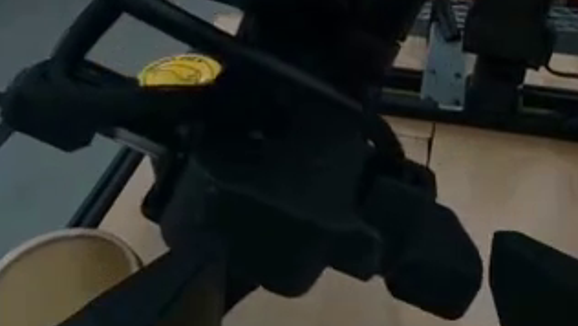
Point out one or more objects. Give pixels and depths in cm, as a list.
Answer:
- yellow lid [176, 70]: 32.5 cm

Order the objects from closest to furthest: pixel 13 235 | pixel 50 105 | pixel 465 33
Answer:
pixel 50 105, pixel 465 33, pixel 13 235

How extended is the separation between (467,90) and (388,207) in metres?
0.51

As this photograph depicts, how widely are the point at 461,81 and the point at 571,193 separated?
0.19 m

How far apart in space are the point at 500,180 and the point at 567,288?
22.41 inches

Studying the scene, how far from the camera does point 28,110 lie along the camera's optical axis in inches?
8.10

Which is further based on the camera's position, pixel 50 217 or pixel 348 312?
pixel 50 217

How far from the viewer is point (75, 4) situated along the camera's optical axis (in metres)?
2.56

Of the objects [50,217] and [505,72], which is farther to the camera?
[50,217]

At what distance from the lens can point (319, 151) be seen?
0.588 ft

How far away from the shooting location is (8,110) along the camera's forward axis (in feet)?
0.68

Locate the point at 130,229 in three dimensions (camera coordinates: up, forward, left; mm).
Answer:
(-63, 563, 148)

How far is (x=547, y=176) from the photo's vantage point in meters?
0.62

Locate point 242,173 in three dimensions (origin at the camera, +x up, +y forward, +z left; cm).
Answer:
(-0.3, 17.1, 1.3)

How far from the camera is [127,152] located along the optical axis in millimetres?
631

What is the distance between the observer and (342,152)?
0.18 metres

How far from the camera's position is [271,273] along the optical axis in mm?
174

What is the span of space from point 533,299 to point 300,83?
4.21 inches
